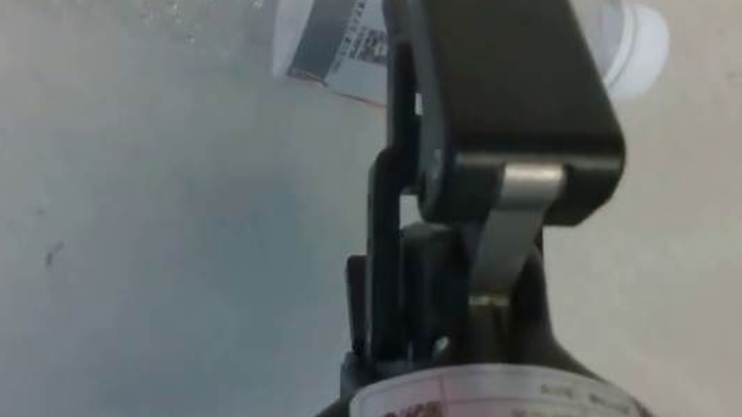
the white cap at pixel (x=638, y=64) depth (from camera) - 27.3 cm.
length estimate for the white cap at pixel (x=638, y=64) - 2.9 cm.
